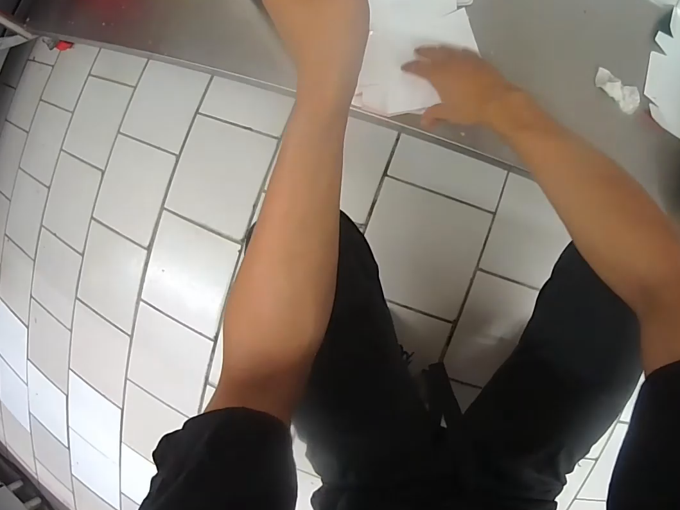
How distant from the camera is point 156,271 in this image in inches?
30.09

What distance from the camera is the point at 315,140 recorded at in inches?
9.89

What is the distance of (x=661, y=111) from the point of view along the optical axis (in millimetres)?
422

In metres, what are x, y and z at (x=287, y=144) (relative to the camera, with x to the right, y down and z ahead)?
(-0.036, -0.073, 0.257)

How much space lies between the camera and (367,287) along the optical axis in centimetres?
40.1

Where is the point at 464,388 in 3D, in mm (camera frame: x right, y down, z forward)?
(213, 242, 652)

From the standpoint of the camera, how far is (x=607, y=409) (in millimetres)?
321

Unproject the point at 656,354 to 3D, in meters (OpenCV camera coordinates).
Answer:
(0.208, 0.075, 0.199)

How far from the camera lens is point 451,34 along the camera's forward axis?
0.463 meters

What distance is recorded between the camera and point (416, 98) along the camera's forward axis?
0.480 meters

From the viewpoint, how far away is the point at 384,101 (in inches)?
18.86

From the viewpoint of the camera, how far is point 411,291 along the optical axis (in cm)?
67.4
